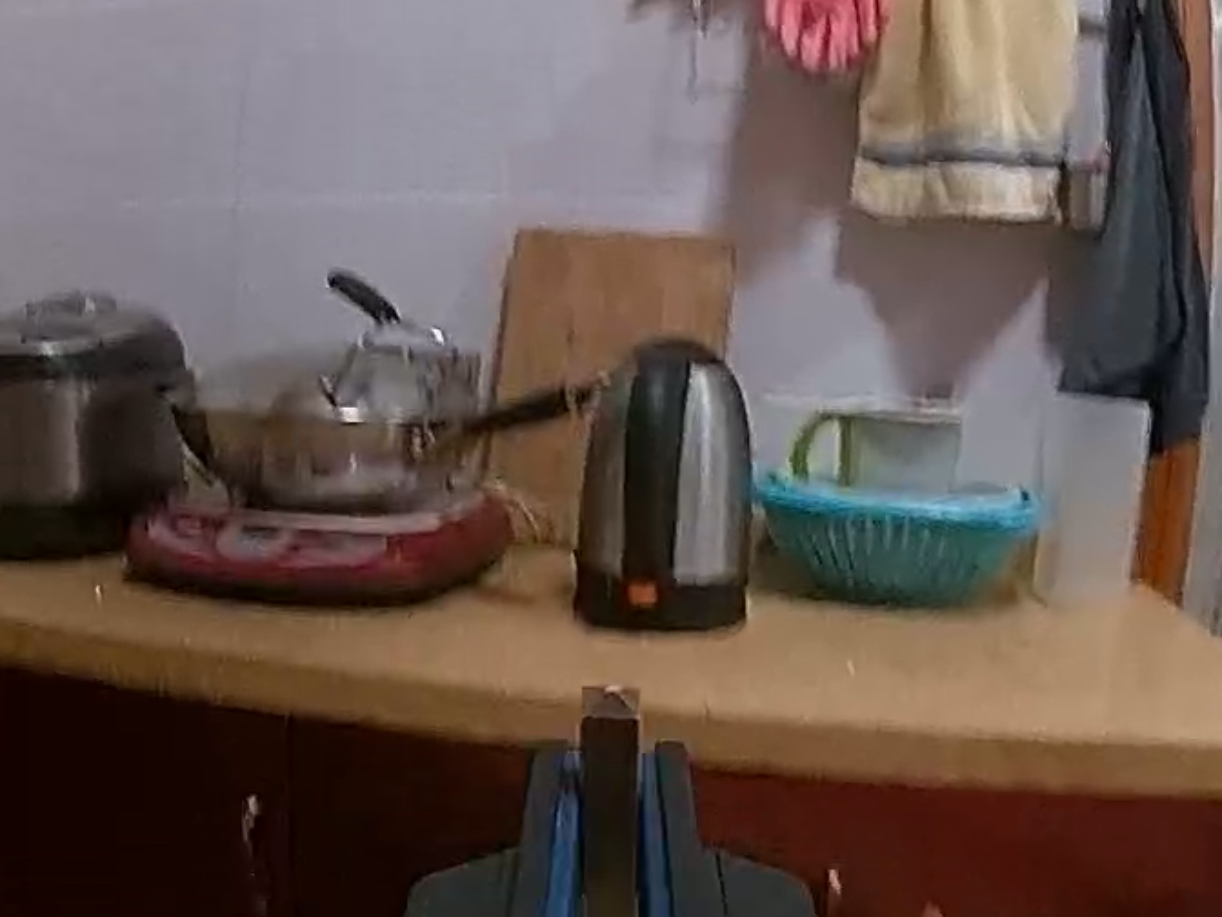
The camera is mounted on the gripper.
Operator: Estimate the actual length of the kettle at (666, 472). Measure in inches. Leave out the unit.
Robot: 8.9
